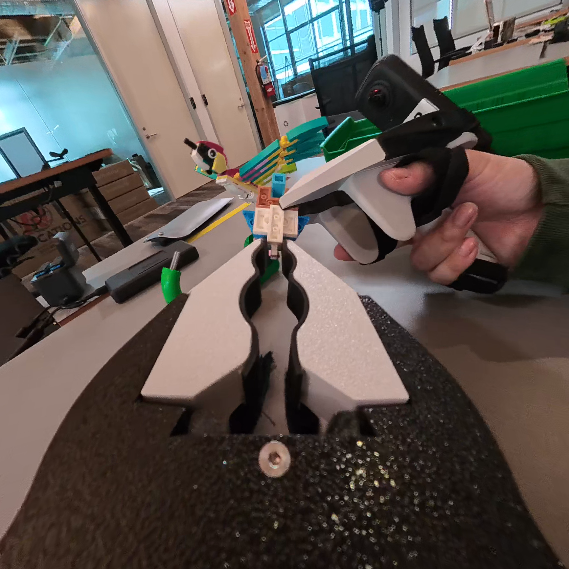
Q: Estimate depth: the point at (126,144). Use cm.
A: 341.5 cm
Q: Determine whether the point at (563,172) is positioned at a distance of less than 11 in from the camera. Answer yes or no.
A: Yes
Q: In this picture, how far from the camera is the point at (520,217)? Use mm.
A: 186 mm
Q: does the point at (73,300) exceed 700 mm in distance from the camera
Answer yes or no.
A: No
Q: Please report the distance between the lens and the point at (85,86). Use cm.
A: 296.1 cm
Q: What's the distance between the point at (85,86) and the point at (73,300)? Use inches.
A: 158.4 in
